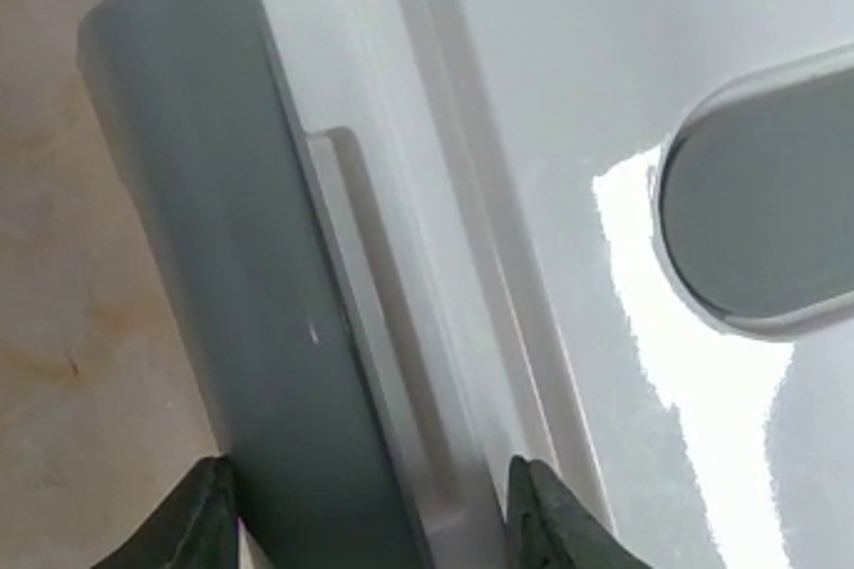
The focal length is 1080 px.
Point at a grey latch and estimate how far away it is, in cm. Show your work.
Location: (179, 63)
Edge pixels: (199, 384), (354, 333)
Span in pixels = √((354 − 199)² + (384 − 333)²) = 163 px
True span ≈ 2.1 cm
Depth = focal length × true span / span in pixels = 1080 × 2.1 / 163 = 13.9 cm
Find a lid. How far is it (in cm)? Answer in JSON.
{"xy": [852, 75], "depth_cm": 15.3}
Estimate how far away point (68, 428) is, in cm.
28.3
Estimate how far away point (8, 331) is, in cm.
27.9
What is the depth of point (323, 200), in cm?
13.6
